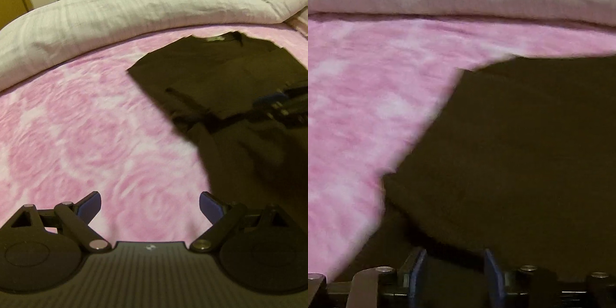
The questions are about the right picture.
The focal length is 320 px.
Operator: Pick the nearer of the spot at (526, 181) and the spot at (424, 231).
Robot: The spot at (424, 231)
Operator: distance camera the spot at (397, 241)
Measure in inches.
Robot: 7.2 inches
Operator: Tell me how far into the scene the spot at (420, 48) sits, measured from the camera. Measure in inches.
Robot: 15.5 inches
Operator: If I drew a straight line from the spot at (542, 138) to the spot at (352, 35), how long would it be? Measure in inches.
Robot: 14.7 inches
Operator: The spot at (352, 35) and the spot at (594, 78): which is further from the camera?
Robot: The spot at (352, 35)
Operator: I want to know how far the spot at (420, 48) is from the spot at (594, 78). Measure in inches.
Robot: 8.6 inches
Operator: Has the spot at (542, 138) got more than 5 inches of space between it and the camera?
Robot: Yes
